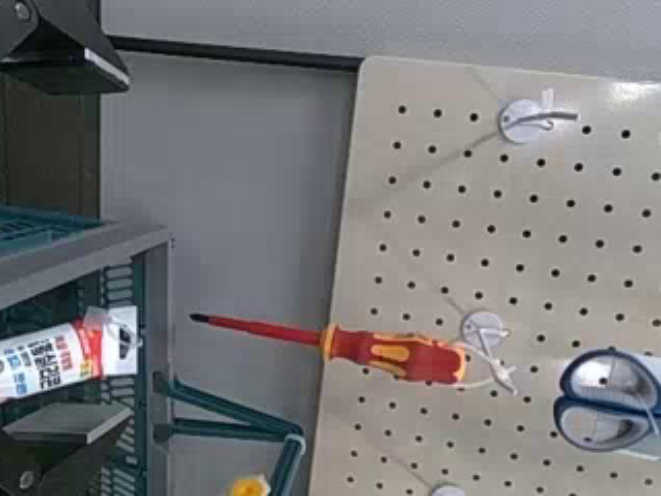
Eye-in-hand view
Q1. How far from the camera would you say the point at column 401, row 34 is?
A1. approximately 0.365m

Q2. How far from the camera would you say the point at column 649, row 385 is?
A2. approximately 0.278m

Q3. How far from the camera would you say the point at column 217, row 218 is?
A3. approximately 0.447m

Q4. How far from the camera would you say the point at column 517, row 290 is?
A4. approximately 0.373m

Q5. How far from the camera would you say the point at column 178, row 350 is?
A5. approximately 0.481m

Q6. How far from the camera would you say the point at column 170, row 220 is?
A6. approximately 0.457m

